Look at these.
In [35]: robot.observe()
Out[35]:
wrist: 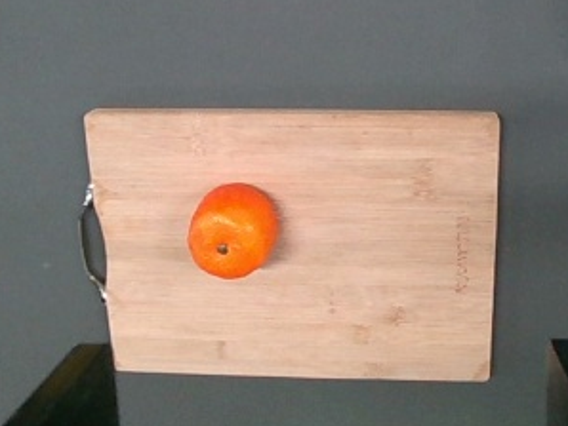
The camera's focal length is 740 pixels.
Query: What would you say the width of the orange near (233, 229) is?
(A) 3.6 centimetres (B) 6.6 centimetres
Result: B
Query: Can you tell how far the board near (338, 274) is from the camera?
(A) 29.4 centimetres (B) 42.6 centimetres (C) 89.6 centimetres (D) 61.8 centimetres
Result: D
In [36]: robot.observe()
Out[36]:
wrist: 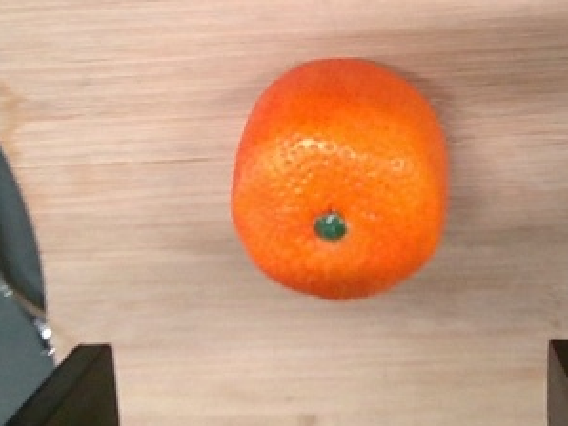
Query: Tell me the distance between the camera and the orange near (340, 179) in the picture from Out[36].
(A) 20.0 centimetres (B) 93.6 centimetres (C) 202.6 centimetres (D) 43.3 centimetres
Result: A
